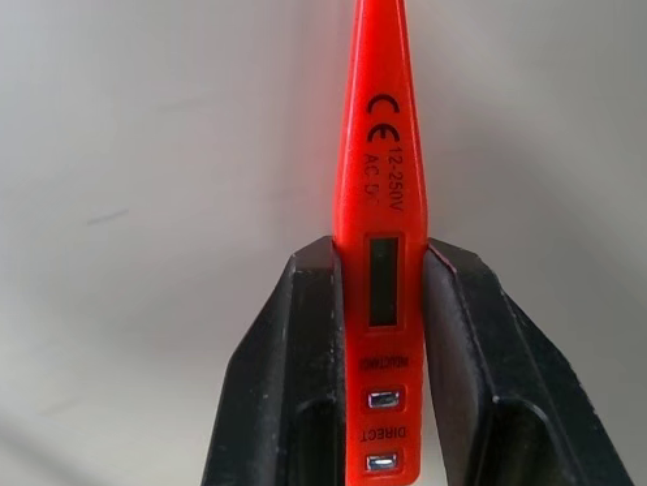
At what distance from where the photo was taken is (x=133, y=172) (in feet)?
0.320

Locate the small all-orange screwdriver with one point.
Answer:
(379, 175)

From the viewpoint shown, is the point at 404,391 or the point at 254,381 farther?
the point at 404,391

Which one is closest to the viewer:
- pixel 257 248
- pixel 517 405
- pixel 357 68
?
pixel 517 405

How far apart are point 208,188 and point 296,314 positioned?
0.125ft

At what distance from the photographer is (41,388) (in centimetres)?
10.9

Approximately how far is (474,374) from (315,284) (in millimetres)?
26

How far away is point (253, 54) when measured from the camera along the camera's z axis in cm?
9.4

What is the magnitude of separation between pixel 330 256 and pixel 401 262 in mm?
13

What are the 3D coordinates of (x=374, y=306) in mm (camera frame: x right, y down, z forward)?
(9, 11, 91)

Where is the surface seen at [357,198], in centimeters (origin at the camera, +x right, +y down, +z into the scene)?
(0.6, -0.7, 8.6)

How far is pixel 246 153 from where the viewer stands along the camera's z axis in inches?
3.86

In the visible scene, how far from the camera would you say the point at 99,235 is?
10.0 centimetres

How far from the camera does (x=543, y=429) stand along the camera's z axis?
0.060m

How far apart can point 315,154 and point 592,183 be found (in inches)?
2.22

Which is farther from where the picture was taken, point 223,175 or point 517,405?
point 223,175

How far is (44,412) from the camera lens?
0.111 metres

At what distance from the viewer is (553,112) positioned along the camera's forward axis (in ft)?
0.325
